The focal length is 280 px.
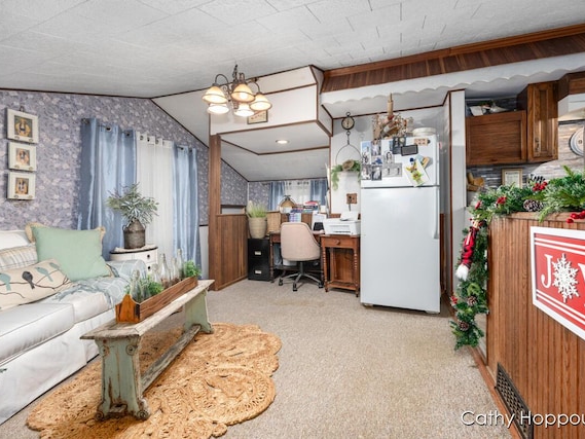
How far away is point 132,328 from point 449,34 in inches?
128

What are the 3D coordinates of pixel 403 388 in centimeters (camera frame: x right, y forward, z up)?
(65, 159, -98)

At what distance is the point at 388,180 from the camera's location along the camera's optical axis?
277 centimetres

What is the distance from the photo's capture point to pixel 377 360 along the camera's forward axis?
1.89m

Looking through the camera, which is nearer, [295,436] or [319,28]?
[295,436]

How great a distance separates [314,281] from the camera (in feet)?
13.4

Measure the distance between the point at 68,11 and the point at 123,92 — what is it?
160 cm

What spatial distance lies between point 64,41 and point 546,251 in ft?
9.98

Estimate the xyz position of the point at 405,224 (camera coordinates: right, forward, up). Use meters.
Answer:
(1.13, 2.71, -0.05)

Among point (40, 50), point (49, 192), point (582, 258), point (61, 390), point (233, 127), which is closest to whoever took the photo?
point (582, 258)

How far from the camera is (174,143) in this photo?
4064 mm

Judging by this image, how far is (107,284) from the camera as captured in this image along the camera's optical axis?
2278 mm

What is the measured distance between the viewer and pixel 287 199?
532cm

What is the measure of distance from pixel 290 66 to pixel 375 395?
117 inches

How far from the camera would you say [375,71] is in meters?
3.00

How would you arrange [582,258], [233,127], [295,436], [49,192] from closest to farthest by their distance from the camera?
[582,258], [295,436], [49,192], [233,127]

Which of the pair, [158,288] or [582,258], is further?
[158,288]

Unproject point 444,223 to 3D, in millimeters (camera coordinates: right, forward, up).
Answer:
(1801, 3204, -48)

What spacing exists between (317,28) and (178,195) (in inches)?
112

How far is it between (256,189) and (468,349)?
452cm

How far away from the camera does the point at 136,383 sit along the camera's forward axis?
4.59 ft

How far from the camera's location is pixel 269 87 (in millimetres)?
3251

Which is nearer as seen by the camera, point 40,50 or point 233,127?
point 40,50
